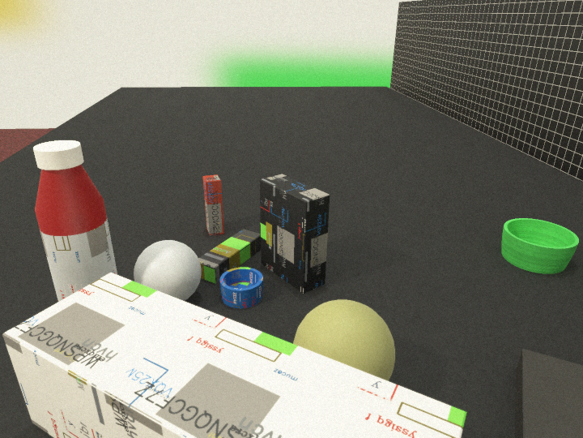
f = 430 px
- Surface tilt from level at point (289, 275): 90 degrees
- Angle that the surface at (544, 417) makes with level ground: 0 degrees
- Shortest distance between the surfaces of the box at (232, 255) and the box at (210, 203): 1.3 inches
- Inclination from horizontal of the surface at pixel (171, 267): 51 degrees
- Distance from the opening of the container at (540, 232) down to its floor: 1.1 inches
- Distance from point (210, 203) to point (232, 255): 3.4 inches
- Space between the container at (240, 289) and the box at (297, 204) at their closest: 1.0 inches
